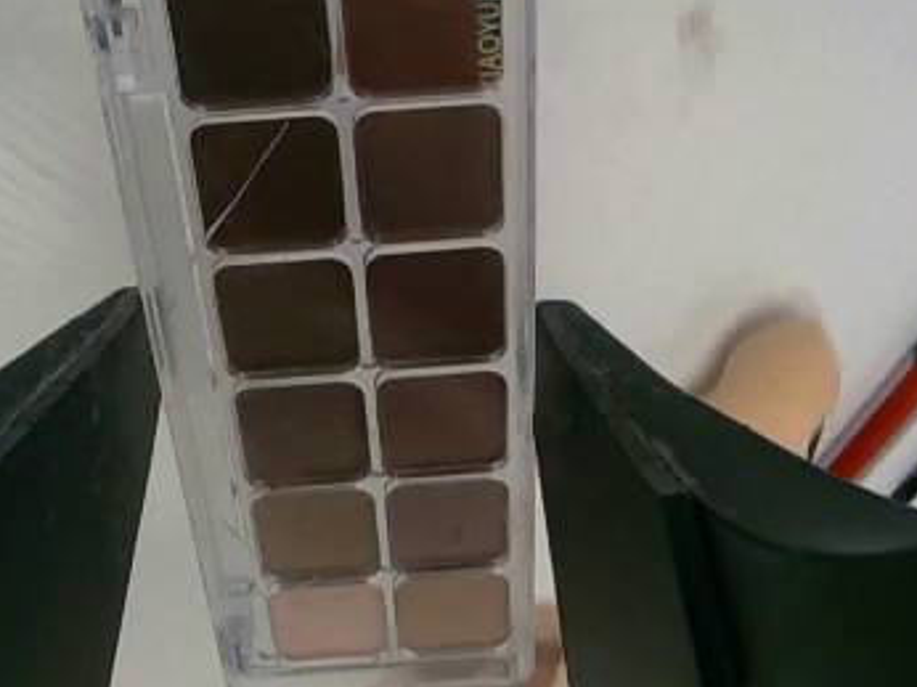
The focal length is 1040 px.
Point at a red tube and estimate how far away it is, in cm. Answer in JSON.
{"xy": [907, 377], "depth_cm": 34.2}
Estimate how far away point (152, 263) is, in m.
0.148
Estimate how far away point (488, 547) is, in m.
0.178
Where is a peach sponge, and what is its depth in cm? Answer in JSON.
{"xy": [777, 375], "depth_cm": 30.3}
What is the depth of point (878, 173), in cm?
31.3
